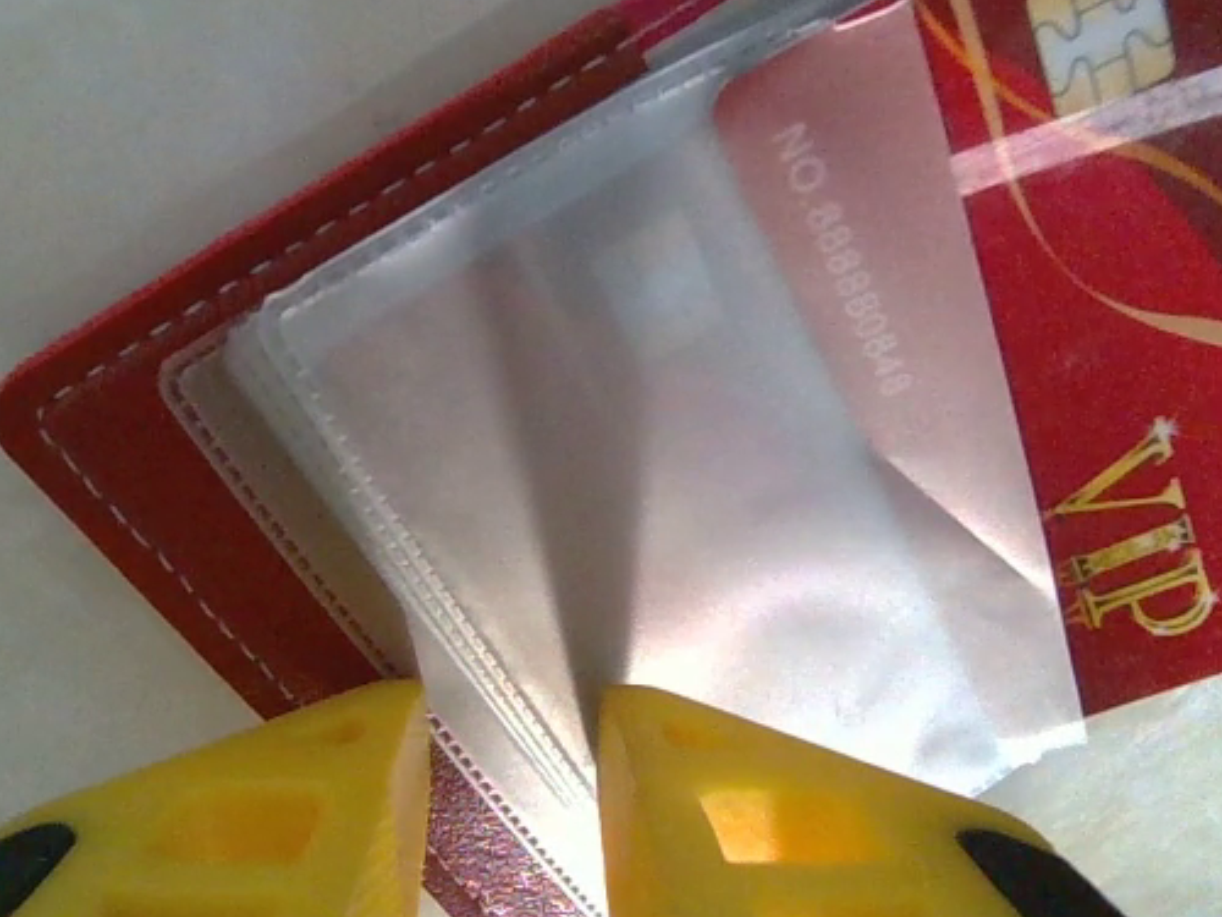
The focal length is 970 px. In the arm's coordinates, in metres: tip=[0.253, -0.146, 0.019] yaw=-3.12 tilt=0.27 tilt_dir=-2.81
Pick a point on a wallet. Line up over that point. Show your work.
Wallet: pixel (233, 548)
Spot straight below the gripper: (511, 720)
Gap right in the image ≈ -0.025 m
Gap up in the image ≈ 0.021 m
Image right, in the arm's axes = (cos(yaw), sin(yaw)) = (cos(-3.12), sin(-3.12)) = (-1.000, -0.022)
Image up, in the arm's axes = (-sin(yaw), cos(yaw)) = (0.022, -1.000)
Move = gap right × image right + gap up × image up = -0.025 × (-1.000, -0.022) + 0.021 × (0.022, -1.000) = (0.025, -0.020) m
Goal = tip + move = (0.253, -0.146) + (0.025, -0.020) = (0.278, -0.166) m
Distance to move = √(0.025² + (-0.020)²) = 0.032 m
Lined up already (within 0.02 m)? 0.032 ≥ 0.02, so no
